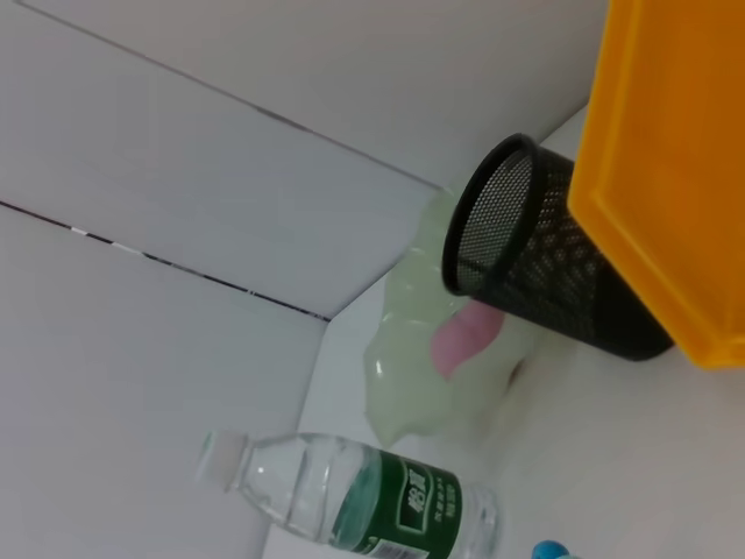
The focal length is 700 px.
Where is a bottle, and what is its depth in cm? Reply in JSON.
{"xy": [348, 495], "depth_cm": 39.4}
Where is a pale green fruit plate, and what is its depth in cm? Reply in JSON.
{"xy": [413, 348], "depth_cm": 57.2}
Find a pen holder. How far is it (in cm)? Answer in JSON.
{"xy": [534, 269], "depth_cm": 31.4}
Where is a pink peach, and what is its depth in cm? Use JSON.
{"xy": [466, 339], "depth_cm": 45.1}
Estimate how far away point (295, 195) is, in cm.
72.2
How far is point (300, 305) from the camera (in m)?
0.984
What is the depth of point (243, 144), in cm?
66.2
